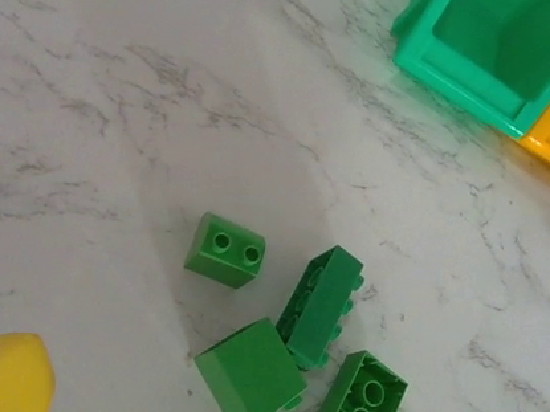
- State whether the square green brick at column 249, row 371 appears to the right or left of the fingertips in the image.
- left
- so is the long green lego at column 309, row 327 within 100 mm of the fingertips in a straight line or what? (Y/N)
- N
